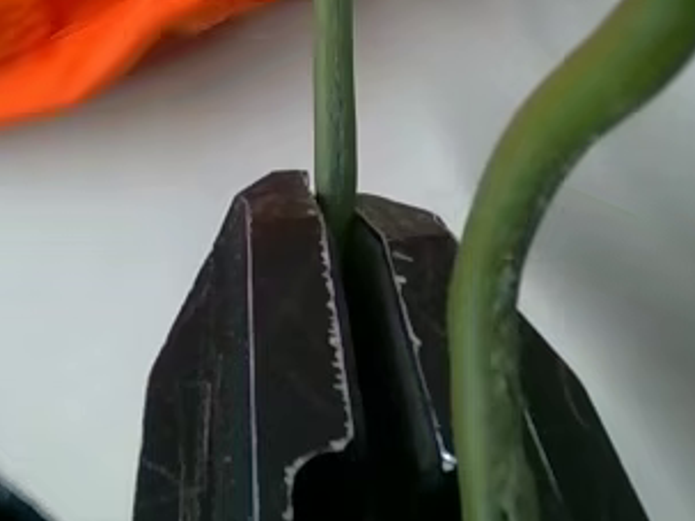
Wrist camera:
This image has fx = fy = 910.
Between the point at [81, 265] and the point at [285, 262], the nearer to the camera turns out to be the point at [285, 262].
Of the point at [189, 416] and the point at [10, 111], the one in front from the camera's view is the point at [189, 416].
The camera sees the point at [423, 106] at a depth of fourteen centimetres.
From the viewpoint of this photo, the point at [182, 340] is seven centimetres away.
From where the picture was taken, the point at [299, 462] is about six centimetres away.
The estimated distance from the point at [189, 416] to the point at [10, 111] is twelve centimetres.
